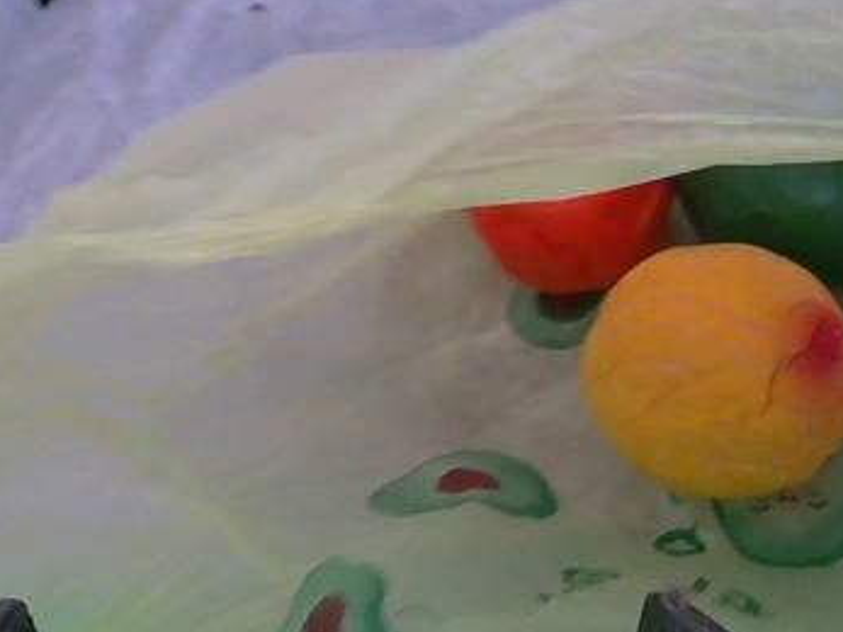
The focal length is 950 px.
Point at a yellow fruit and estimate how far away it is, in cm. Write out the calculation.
Position in the image: (720, 351)
Endpoints: (629, 275), (819, 466)
Span in pixels = sqrt((819 - 629)^2 + (466 - 275)^2) = 269 px
Physical span: about 6.8 cm
Depth = focal length * physical span / span in pixels = 950 * 6.8 / 269 = 24.0 cm
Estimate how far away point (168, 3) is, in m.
0.603
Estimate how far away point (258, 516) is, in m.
0.348
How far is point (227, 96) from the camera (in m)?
0.502
